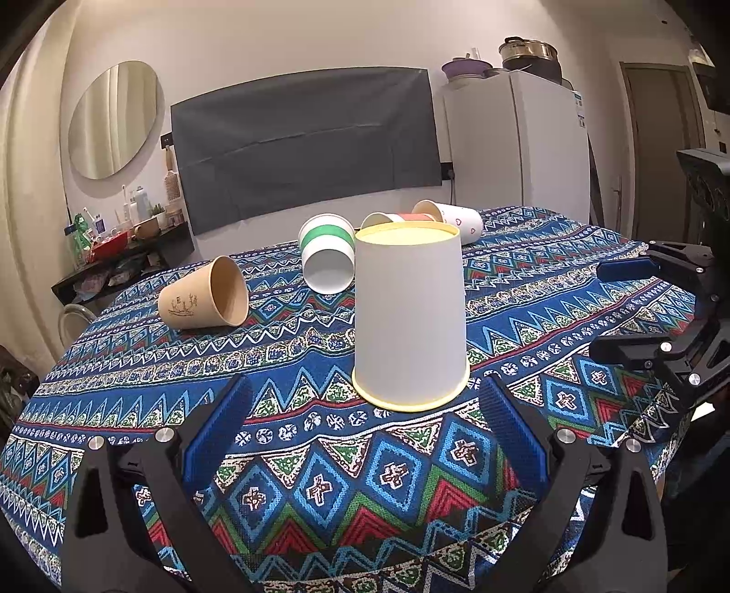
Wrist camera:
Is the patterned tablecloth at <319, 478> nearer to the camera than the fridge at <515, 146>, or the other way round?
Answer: The patterned tablecloth
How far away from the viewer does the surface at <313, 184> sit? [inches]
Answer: Roughly 42.9 inches
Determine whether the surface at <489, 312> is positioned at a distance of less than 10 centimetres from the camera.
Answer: No
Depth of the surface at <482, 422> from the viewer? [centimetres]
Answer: Roughly 13.0 centimetres
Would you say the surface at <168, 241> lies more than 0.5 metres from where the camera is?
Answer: Yes
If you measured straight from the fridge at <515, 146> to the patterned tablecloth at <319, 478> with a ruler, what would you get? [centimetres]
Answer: Roughly 108.9 centimetres
